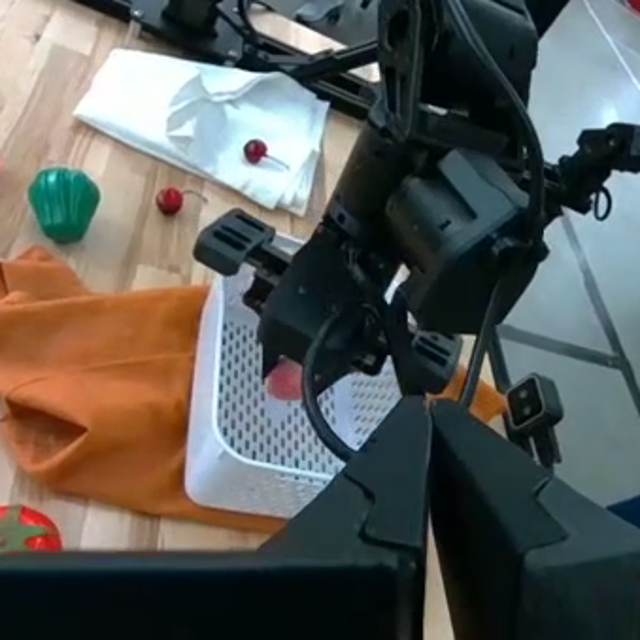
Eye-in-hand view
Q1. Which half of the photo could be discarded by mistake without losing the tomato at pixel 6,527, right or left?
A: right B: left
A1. A

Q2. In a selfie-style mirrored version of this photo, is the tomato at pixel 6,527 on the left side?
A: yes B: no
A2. B

